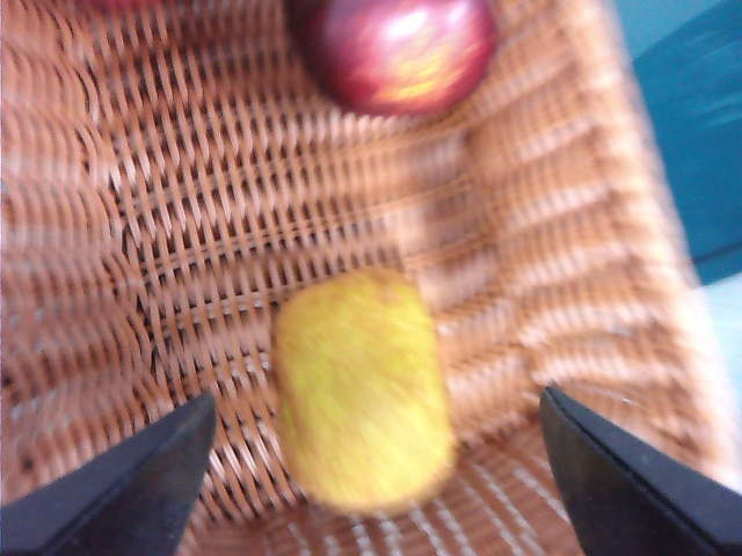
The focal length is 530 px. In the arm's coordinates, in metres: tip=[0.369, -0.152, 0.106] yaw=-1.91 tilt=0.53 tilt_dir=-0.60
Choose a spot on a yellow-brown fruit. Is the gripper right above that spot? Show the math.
Yellow-brown fruit: at (362, 388)
Where the gripper would land: (374, 399)
Gap right in the picture ≈ -0.003 m
Gap up in the picture ≈ 0.003 m
Picture right, in the arm's axes = (cos(yaw), sin(yaw)) = (cos(-1.91), sin(-1.91)) = (-0.333, -0.943)
Picture up, in the arm's axes = (-sin(yaw), cos(yaw)) = (0.943, -0.333)
Move = gap right * picture right + gap up * picture up = -0.003 * (-0.333, -0.943) + 0.003 * (0.943, -0.333) = (0.004, 0.002) m
Goal = tip + move = (0.369, -0.152) + (0.004, 0.002) = (0.373, -0.150) m
Length of the move = sqrt(0.004^2 + 0.002^2) = 0.004 m
Lined up (within 0.02 m)? 0.004 < 0.02, so yes
